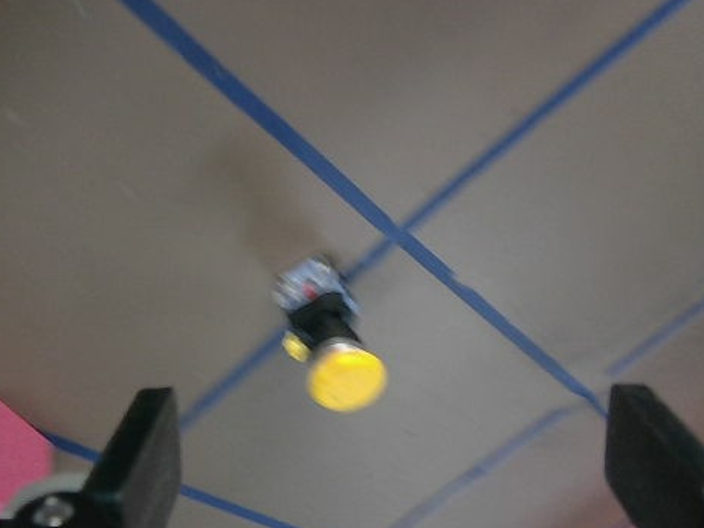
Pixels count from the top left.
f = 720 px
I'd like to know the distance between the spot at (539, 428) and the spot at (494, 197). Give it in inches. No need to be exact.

About 6 in

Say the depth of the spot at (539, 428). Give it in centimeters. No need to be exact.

About 45 cm

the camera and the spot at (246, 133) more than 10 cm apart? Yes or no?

Yes

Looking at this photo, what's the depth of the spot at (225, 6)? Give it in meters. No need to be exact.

About 0.28 m

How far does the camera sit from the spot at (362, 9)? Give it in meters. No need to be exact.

About 0.30 m

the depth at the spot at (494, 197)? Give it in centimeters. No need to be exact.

About 38 cm

